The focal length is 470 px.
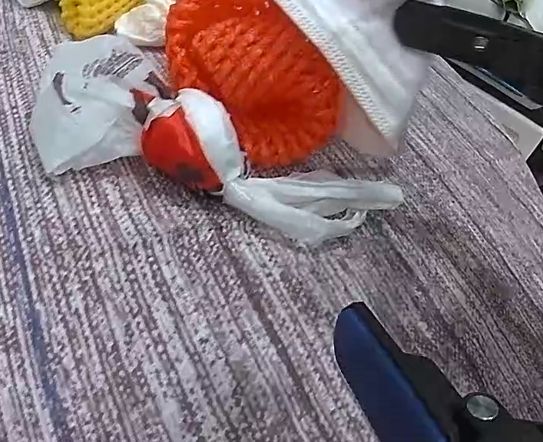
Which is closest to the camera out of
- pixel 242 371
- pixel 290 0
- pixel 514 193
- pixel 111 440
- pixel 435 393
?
pixel 435 393

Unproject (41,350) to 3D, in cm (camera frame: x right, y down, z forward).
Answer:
(-6.4, 3.9, 12.1)

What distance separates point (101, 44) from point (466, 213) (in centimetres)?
22.4

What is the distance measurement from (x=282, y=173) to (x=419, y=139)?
0.135m

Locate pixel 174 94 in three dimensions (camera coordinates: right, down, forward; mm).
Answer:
(-37, -50, 178)

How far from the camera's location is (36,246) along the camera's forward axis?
5.62 inches

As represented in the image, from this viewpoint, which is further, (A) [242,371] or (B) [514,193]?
(B) [514,193]

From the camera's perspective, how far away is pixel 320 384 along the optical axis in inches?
6.08

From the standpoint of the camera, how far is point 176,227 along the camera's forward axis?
173 mm

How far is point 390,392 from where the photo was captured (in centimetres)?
9.1

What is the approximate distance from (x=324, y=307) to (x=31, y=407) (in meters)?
0.110

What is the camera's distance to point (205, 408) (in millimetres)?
132

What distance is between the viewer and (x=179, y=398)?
0.131m

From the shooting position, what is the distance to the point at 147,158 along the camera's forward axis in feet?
0.582

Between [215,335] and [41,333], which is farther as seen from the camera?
[215,335]

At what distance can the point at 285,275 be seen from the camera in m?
0.181

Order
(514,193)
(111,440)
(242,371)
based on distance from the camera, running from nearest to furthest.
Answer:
(111,440), (242,371), (514,193)

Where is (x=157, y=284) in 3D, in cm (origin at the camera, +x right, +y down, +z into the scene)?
(-3.7, 2.1, 15.4)

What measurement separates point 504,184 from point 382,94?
20.4cm

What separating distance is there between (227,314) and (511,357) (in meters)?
0.147

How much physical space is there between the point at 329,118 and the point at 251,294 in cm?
7.9

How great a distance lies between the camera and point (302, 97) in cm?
18.9

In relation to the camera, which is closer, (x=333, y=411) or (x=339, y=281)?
(x=333, y=411)
